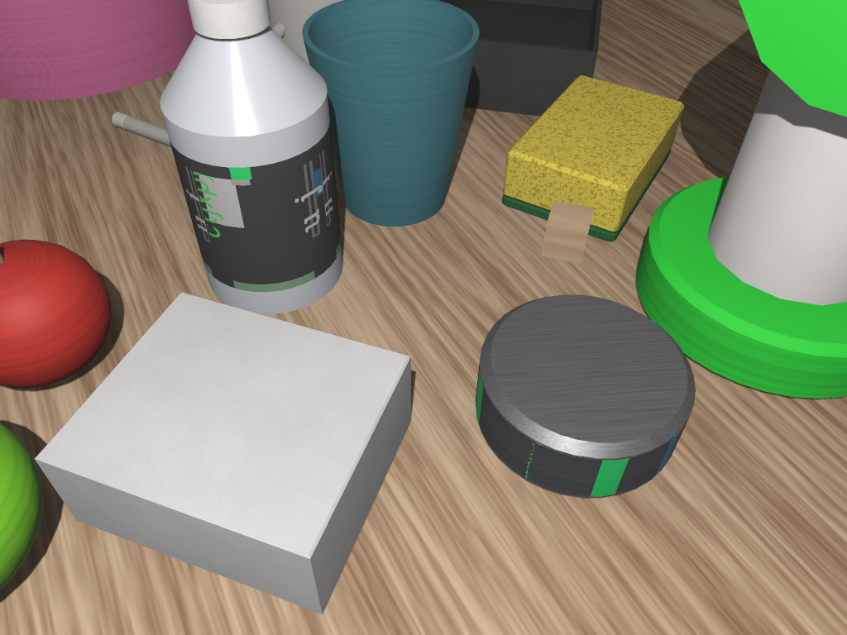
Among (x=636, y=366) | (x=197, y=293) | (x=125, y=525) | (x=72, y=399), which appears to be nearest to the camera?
(x=125, y=525)

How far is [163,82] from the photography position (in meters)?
0.507

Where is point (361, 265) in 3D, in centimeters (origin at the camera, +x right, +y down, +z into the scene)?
(-3.3, -2.7, 37.0)

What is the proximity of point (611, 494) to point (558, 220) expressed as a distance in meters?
0.151

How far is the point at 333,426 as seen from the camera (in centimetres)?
24.5

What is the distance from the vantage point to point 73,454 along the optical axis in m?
0.236

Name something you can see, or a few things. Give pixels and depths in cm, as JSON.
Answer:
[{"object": "box", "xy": [237, 446], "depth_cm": 23.9}, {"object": "bottle", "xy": [255, 159], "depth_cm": 28.3}]

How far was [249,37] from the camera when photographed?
27.1 cm

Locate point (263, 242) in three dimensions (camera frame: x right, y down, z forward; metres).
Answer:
(-0.071, -0.033, 0.313)

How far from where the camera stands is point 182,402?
9.92 inches

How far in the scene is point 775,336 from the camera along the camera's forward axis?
292 mm

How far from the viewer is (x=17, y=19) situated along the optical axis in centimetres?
44.6

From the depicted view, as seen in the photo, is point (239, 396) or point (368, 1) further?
point (368, 1)

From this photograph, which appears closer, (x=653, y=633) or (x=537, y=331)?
(x=653, y=633)

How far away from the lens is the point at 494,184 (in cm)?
42.3

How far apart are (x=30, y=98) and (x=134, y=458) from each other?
1.193 ft

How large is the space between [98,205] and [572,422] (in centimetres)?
30.0

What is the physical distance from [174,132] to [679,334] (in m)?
0.236
